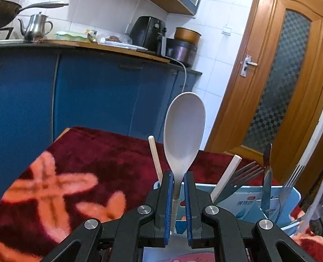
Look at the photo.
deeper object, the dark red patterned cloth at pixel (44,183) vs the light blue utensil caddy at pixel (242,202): dark red patterned cloth
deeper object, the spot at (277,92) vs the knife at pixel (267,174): spot at (277,92)
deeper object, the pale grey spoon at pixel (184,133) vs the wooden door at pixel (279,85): wooden door
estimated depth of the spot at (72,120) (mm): 614
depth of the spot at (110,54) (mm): 626
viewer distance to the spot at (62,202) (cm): 19.7
